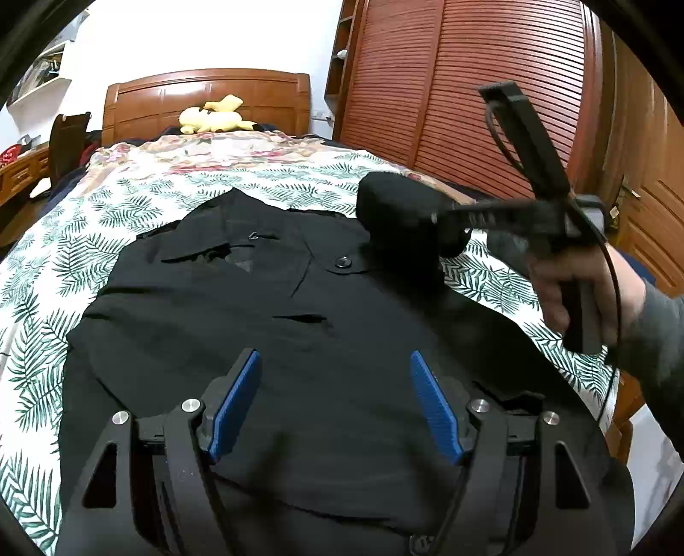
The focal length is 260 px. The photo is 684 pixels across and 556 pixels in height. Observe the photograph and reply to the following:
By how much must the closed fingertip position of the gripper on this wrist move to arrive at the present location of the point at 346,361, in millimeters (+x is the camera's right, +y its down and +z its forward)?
(9, 25, 83)

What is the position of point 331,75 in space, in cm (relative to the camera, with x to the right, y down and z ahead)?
(-3.1, -151.7, 144.1)

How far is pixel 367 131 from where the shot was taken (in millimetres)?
1206

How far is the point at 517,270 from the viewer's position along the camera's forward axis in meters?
0.397

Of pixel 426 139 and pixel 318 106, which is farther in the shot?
pixel 318 106

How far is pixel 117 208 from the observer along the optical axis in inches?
16.21

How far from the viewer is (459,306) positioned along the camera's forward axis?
28.7cm

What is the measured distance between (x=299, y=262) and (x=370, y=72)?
135.8 cm

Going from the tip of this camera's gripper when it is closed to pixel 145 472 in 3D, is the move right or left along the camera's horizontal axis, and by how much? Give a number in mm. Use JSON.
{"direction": "left", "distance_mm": 61}

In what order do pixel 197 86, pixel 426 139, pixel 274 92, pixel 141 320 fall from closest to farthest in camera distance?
pixel 141 320, pixel 426 139, pixel 197 86, pixel 274 92

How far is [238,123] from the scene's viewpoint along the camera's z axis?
121.2cm

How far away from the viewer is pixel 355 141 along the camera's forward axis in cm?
130.8

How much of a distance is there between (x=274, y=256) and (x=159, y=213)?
298mm

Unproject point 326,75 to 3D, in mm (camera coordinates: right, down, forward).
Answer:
(-66, -1549, 1465)

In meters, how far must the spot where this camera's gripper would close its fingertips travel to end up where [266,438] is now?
0.074

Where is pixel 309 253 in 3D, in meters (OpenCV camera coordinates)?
(-0.034, -0.045, 0.345)

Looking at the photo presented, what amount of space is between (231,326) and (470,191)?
0.765m

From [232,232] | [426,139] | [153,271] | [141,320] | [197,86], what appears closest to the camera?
[141,320]

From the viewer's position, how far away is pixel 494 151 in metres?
0.667

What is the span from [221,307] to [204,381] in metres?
0.084

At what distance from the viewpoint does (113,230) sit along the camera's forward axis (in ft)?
1.126

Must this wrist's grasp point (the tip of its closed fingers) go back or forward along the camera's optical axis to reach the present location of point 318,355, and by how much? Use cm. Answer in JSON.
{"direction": "forward", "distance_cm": 8.4}

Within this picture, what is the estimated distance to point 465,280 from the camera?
1.187 ft

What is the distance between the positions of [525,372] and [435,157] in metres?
0.928

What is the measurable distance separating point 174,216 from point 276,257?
263mm

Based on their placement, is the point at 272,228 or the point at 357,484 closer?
the point at 357,484
